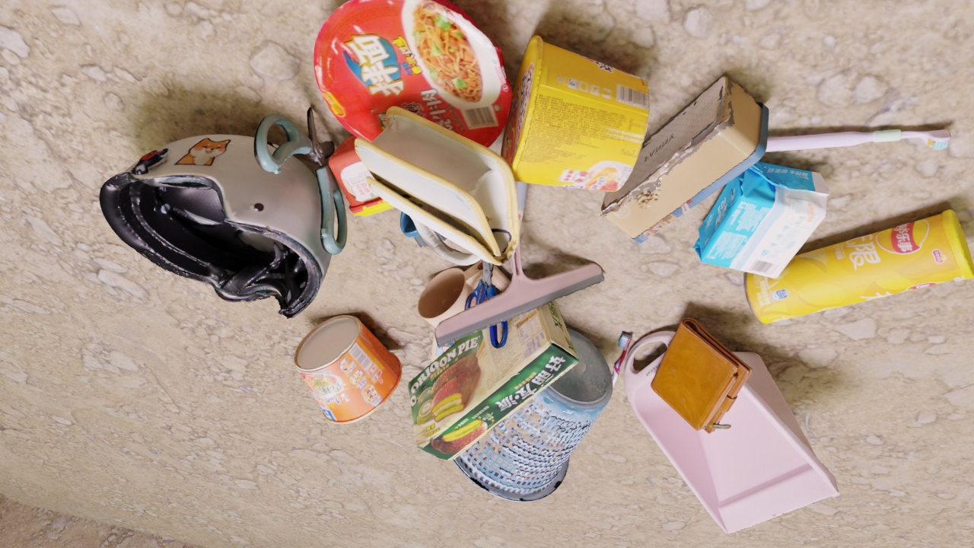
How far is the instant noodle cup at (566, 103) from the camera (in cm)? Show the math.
Opposite edges: (571, 51), (541, 184)
Physical size across the view ≈ 12.7 cm
Size in the image = sqrt((571 - 541)^2 + (184 - 51)^2) = 136 px
Focal length ≈ 700 px
Depth = focal length * physical size / size in the image = 700 * 12.7 / 136 = 65.4 cm
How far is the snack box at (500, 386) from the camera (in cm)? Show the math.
Opposite edges: (414, 431), (561, 318)
Physical size across the view ≈ 24.1 cm
Size in the image = sqrt((561 - 414)^2 + (431 - 318)^2) = 185 px
Depth = focal length * physical size / size in the image = 700 * 24.1 / 185 = 91.2 cm
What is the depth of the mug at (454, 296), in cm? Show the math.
Opposite edges: (420, 316), (504, 273)
Physical size across the view ≈ 13.1 cm
Size in the image = sqrt((504 - 420)^2 + (316 - 273)^2) = 94 px
Depth = focal length * physical size / size in the image = 700 * 13.1 / 94 = 97.6 cm
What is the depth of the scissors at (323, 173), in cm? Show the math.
Opposite edges: (278, 114), (327, 253)
Physical size across the view ≈ 15.8 cm
Size in the image = sqrt((327 - 278)^2 + (253 - 114)^2) = 147 px
Depth = focal length * physical size / size in the image = 700 * 15.8 / 147 = 75.2 cm
